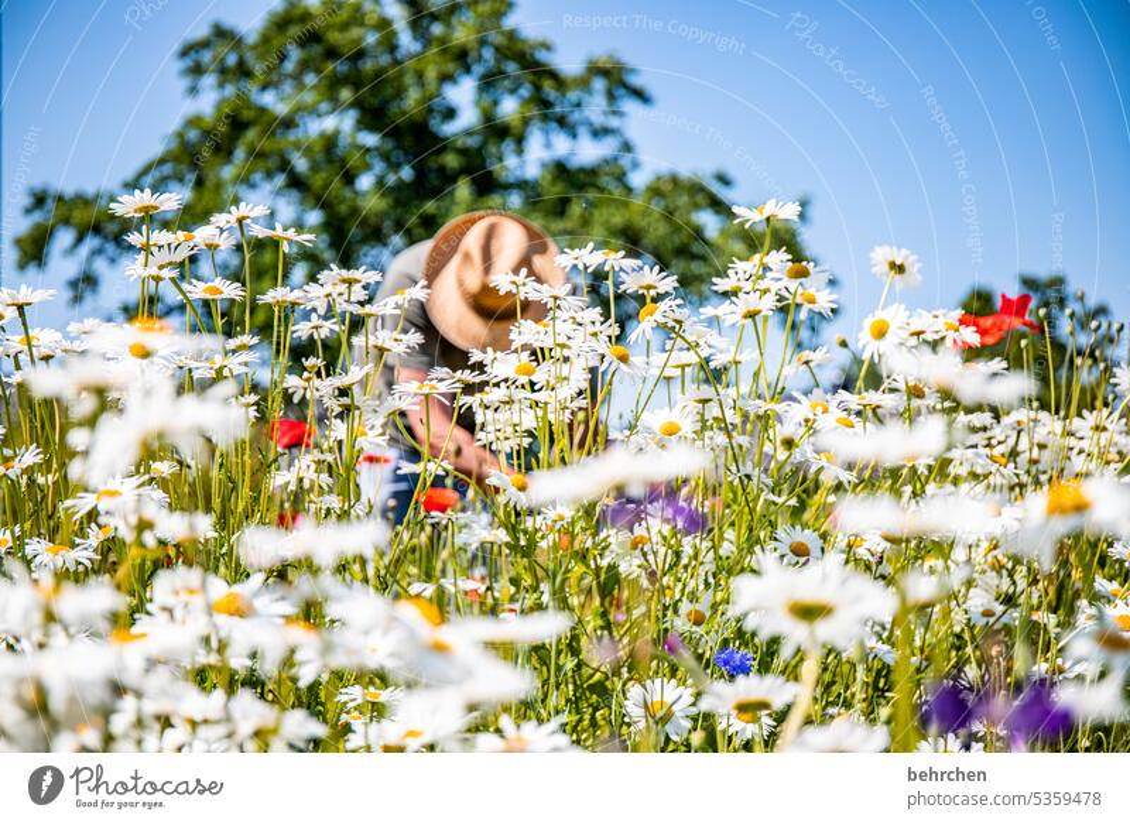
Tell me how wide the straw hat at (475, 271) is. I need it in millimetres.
290 mm

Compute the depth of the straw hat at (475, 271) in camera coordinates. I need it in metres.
3.121 m

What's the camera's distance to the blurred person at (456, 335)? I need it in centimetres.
324.8 cm

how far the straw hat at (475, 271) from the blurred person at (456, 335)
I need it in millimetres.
183 mm

